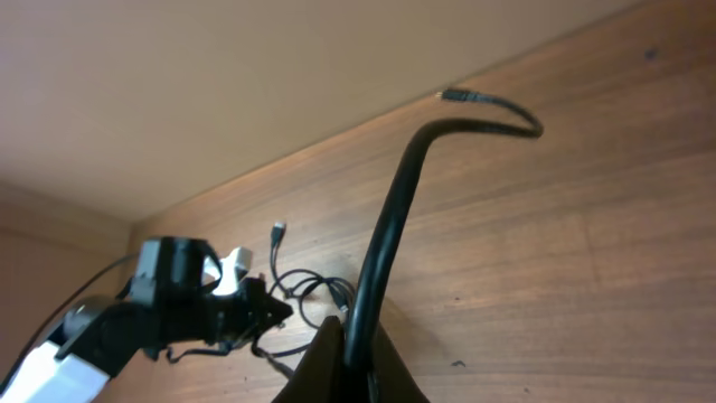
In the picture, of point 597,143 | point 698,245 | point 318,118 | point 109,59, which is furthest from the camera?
point 318,118

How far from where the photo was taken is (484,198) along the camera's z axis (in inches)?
21.49

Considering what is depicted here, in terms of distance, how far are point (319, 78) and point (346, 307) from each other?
391 millimetres

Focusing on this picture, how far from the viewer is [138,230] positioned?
1.05 meters

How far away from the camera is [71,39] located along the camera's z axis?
529mm

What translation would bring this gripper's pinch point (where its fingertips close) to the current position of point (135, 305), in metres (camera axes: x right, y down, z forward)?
(-0.223, 0.072, 0.273)

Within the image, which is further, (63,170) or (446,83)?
(63,170)

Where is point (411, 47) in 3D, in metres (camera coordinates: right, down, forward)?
(0.091, -0.244, 0.578)

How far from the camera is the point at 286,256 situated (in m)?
0.71

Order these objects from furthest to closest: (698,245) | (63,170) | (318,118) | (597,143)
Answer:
1. (63,170)
2. (318,118)
3. (597,143)
4. (698,245)

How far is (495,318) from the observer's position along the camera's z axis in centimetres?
47.8

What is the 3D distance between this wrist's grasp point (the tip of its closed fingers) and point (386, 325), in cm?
48.6

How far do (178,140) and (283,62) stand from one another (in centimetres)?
31.5

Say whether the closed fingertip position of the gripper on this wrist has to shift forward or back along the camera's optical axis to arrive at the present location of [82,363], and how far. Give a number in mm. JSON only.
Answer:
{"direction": "forward", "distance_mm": 226}

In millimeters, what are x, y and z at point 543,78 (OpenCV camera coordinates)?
(297, -191, 567)

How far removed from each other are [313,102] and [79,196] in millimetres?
695

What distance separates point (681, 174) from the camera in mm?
430

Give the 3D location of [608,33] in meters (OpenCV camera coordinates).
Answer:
(0.381, -0.252, 0.540)

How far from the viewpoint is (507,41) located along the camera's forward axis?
0.58 m

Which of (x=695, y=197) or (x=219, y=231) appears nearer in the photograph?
(x=695, y=197)

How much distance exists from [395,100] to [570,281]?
1.375ft

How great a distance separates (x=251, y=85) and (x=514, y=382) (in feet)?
1.96

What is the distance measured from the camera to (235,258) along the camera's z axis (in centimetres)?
52.7

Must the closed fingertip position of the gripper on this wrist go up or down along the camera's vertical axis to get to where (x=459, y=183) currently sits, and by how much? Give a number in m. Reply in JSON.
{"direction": "up", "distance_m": 0.063}

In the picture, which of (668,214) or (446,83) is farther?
(446,83)

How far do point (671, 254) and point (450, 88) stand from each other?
406 millimetres

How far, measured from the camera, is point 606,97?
0.51m
